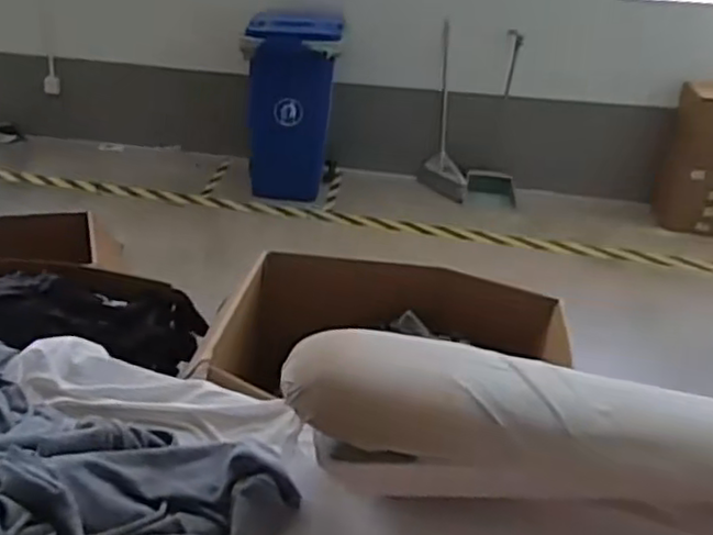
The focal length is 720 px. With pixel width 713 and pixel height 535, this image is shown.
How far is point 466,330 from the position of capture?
66.70 inches

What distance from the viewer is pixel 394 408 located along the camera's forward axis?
85.5cm

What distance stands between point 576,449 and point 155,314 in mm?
1077

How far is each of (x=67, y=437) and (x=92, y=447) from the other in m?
0.034

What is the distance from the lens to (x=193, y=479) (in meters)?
0.893

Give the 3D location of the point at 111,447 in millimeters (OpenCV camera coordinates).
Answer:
(-296, 221, 846)

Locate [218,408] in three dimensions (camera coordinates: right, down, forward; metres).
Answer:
(-0.206, 0.208, 1.054)

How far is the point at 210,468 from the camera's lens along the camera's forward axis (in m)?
0.924

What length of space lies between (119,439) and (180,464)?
0.282ft

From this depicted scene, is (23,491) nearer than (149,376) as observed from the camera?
Yes

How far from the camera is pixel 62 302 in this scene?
162.4 cm

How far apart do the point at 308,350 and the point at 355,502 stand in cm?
19.3

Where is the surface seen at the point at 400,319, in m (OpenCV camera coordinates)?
(0.084, 0.117, 1.704)

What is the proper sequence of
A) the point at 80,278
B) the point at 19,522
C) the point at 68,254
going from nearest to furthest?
the point at 19,522 → the point at 80,278 → the point at 68,254

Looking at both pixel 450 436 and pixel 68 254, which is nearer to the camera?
pixel 450 436

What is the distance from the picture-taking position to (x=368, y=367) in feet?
2.814

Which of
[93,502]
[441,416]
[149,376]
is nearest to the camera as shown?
[93,502]

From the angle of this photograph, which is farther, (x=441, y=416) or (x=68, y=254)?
(x=68, y=254)

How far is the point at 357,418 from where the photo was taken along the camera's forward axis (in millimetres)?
859

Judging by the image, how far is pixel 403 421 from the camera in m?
0.857

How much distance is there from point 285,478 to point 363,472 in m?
0.095

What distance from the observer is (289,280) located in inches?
67.30

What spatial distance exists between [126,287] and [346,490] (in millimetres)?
1004
